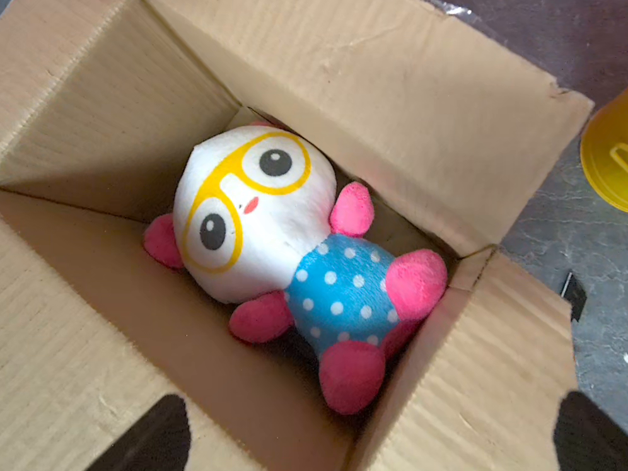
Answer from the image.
Operator: Would a small rightward step of the gripper, as seen by the wrist camera, shrink its side-to-side gap to the plush toy located at (261, 232)?
Robot: no
Operator: Should someone push the plush toy located at (261, 232) rightward, as the camera sees it, to bring it within the gripper's reach?
Robot: yes
